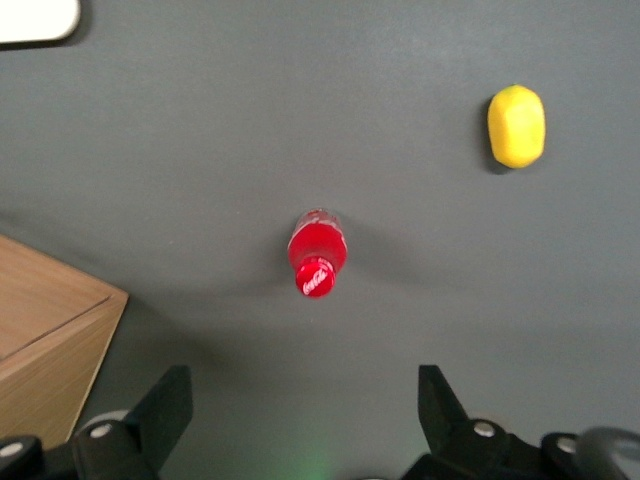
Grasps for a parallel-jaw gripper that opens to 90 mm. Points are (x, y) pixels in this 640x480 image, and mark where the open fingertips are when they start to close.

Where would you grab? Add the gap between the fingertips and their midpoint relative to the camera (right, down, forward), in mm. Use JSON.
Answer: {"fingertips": [[471, 128], [547, 125]], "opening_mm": 82, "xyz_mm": [197, -121, 407]}

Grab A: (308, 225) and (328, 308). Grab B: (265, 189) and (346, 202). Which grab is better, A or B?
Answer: A

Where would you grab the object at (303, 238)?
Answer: [[284, 259], [348, 262]]

